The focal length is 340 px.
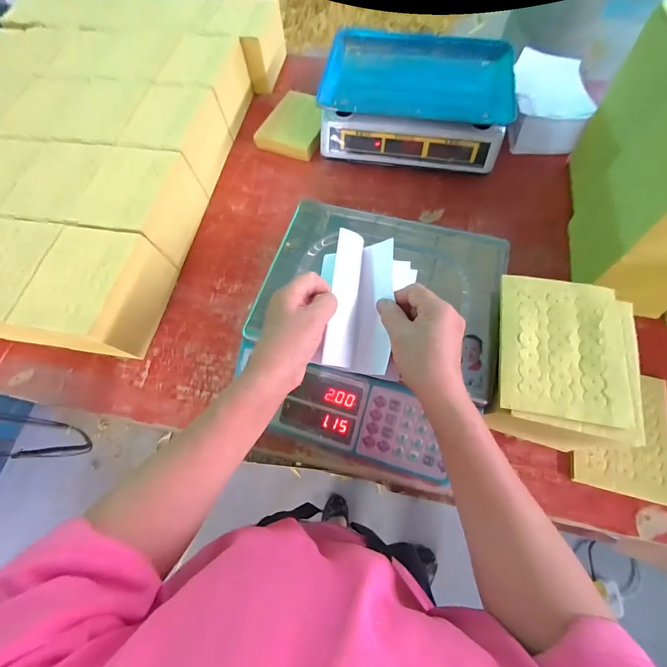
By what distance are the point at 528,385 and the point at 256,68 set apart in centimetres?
78.8

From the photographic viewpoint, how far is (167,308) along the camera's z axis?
0.549 metres

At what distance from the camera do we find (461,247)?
17.29 inches

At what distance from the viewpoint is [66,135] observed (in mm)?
561

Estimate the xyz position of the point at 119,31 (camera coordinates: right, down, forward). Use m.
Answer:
(-0.436, -0.616, 0.691)

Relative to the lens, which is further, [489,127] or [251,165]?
[251,165]

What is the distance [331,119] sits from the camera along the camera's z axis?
0.602 meters

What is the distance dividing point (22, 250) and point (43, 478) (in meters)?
1.420

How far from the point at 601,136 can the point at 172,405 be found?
0.764 meters

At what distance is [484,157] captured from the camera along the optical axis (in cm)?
58.9

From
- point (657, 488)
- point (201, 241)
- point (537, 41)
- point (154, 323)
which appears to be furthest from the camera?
point (537, 41)

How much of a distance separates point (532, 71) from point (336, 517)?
1263mm

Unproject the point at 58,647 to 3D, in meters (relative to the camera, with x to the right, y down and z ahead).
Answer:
(-0.144, 0.164, 0.177)

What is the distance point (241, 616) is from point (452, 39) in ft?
2.899

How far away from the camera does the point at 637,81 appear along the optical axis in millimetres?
459

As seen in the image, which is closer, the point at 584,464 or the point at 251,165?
the point at 584,464

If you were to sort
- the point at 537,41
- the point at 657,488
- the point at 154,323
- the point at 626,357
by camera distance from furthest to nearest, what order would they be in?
the point at 537,41 > the point at 154,323 > the point at 657,488 > the point at 626,357

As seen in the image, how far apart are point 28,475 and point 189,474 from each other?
1.611 m

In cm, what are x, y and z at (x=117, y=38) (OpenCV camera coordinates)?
(-43.5, -59.5, 68.4)

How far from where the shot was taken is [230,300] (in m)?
0.553

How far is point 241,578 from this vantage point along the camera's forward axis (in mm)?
226

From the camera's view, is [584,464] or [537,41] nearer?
[584,464]

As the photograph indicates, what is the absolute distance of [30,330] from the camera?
42.3cm
